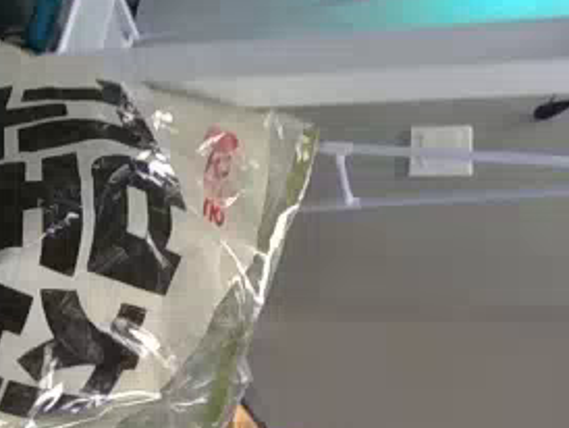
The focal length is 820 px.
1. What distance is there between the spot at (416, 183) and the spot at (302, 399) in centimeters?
61 cm
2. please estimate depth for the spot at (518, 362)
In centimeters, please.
165 cm
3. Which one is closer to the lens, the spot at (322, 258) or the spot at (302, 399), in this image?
The spot at (322, 258)
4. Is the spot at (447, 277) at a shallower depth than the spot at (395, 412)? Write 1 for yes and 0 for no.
1
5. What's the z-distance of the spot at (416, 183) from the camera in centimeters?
159 cm
